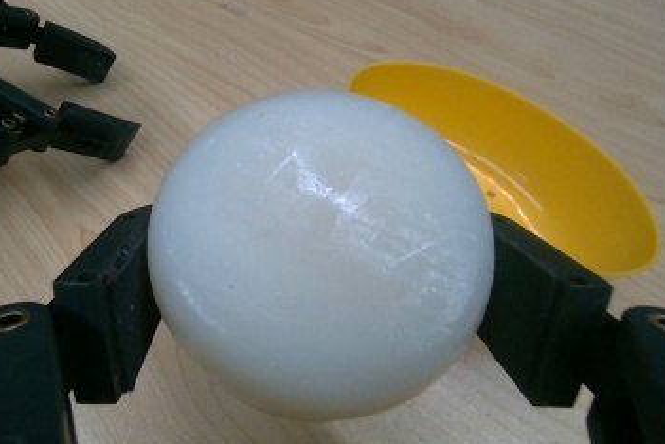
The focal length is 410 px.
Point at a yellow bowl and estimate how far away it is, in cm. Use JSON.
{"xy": [537, 167], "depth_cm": 18.3}
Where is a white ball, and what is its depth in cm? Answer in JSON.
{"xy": [321, 253], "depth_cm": 6.8}
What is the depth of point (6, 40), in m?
0.21
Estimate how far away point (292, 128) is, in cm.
7.7
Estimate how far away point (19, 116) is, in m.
0.16
